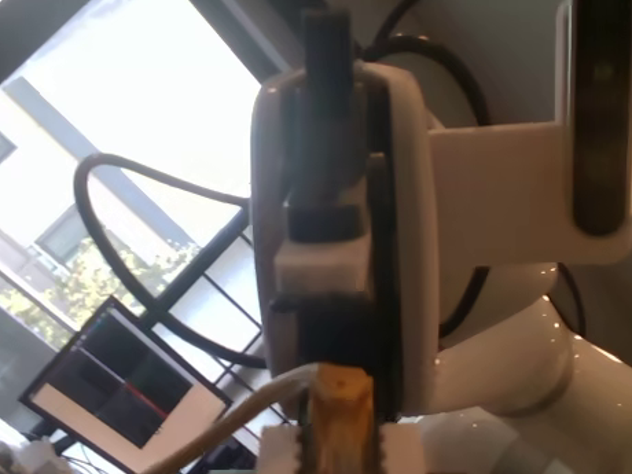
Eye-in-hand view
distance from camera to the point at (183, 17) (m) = 2.53
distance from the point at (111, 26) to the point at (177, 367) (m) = 1.06
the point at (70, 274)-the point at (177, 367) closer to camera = point at (177, 367)
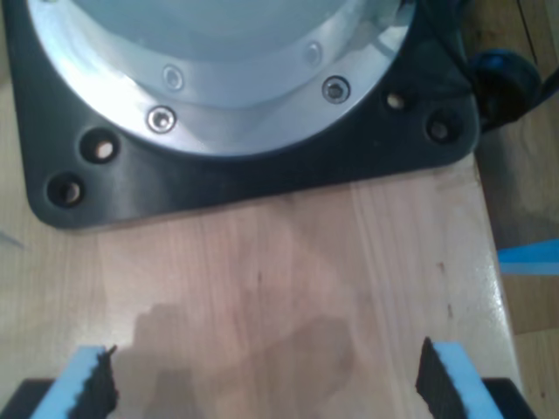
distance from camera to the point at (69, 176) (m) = 0.17
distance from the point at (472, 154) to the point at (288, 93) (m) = 0.08
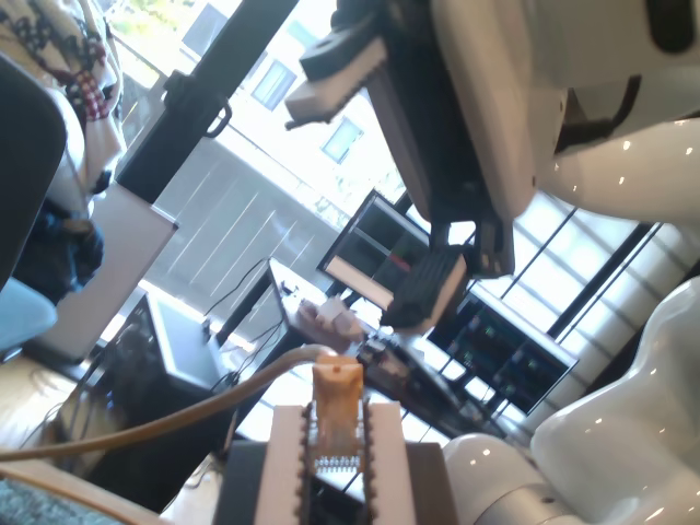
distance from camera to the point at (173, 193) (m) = 2.95
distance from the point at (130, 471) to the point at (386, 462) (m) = 1.70
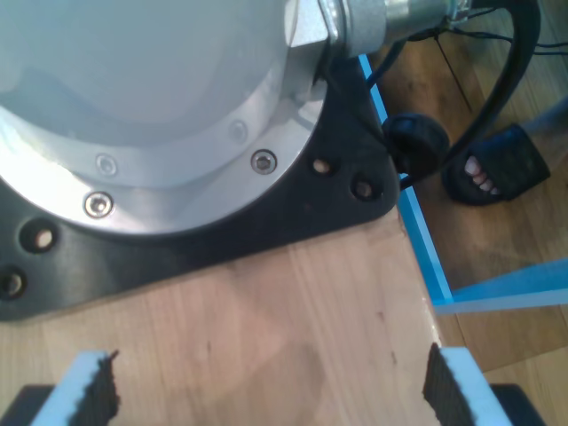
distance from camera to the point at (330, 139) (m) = 0.18
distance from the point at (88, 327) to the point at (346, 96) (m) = 0.12
